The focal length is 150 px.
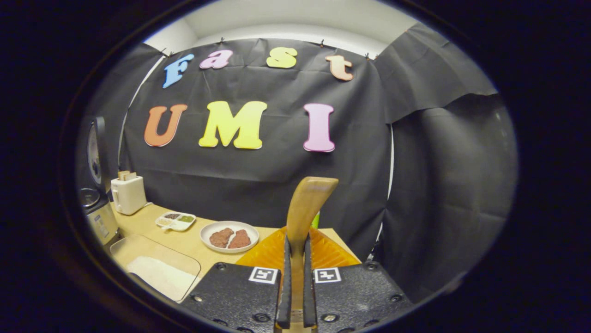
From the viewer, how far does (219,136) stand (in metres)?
0.69

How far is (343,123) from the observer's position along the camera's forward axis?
2.466 feet

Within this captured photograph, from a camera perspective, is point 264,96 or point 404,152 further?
point 264,96

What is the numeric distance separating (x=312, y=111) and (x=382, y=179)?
57.8 centimetres

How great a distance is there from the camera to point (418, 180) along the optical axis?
20.37 inches

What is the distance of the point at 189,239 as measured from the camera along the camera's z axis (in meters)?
0.35

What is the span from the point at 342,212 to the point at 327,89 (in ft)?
2.64

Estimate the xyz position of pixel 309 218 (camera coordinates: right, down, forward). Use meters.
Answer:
(0.010, 0.039, 0.099)

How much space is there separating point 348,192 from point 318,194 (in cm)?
71.6

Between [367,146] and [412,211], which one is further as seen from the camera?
[367,146]

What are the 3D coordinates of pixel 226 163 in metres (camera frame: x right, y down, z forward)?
(-0.346, -0.038, 0.694)

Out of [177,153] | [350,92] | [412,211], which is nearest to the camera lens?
[412,211]

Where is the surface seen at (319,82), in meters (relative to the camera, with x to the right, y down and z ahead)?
(0.144, -0.587, 0.741)

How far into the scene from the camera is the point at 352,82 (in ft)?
2.47

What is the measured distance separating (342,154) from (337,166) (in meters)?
0.07

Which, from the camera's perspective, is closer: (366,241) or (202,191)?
(202,191)

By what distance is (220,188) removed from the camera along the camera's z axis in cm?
68.3

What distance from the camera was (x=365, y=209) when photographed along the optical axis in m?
0.74

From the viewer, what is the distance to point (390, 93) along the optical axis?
669 mm

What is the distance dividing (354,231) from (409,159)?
535 millimetres

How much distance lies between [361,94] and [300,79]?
0.39 meters

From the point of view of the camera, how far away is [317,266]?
7.4cm

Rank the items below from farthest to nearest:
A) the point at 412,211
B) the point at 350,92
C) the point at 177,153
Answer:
the point at 350,92, the point at 177,153, the point at 412,211
